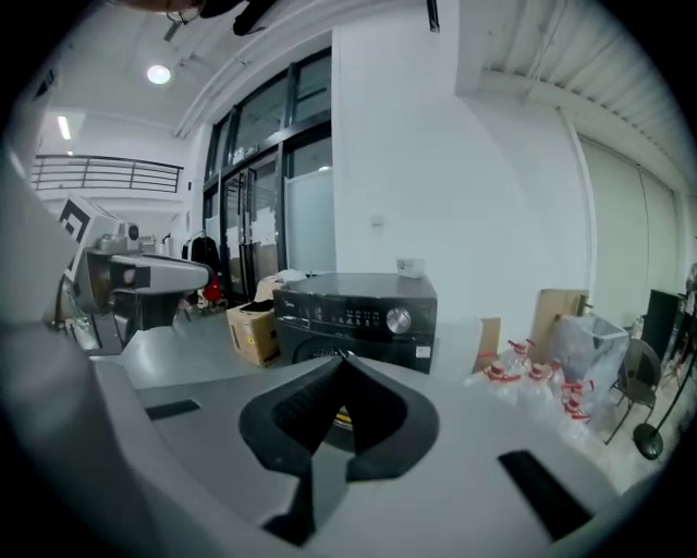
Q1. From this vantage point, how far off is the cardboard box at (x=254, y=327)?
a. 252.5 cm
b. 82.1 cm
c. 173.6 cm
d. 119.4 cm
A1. d

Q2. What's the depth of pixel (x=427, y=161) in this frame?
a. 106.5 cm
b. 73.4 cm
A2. a

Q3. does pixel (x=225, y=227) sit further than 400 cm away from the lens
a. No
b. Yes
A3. a

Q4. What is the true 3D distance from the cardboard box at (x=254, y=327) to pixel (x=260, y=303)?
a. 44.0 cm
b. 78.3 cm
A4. a

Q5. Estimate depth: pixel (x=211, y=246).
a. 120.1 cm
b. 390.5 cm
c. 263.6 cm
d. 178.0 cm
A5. c

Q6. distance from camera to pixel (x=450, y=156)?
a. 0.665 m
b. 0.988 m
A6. b

